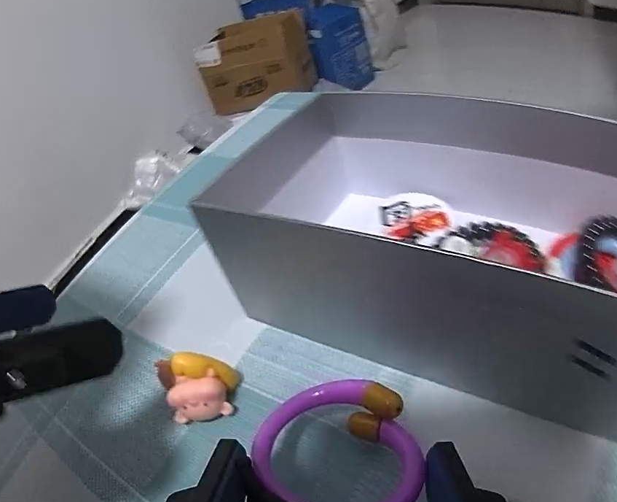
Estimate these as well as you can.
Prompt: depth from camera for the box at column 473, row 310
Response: around 0.111m

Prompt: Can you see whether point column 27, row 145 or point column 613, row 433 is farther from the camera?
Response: point column 27, row 145

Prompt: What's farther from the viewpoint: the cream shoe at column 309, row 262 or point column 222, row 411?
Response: cream shoe not found

